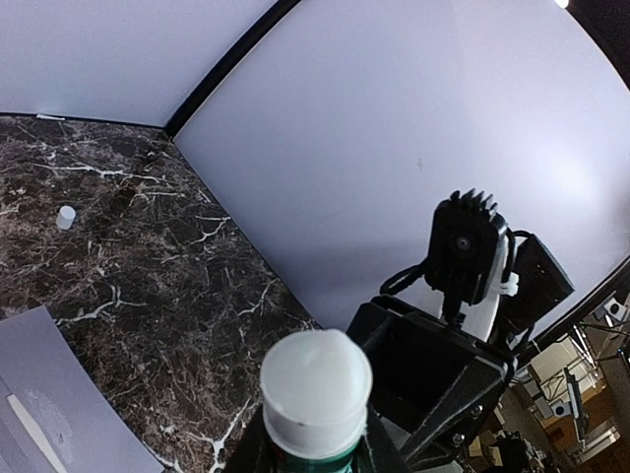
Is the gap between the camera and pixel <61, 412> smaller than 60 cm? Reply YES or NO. YES
